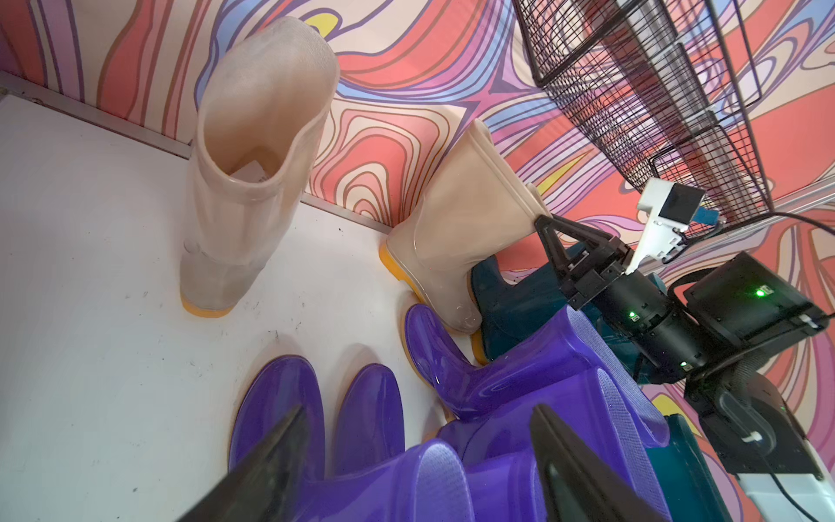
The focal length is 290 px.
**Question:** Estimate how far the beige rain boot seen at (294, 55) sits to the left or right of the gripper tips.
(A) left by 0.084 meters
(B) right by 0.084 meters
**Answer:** A

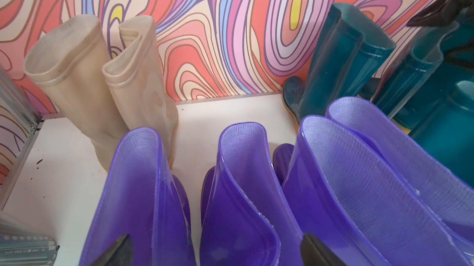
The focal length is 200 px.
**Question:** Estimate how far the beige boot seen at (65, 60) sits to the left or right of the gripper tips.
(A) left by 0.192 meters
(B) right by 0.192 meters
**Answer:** A

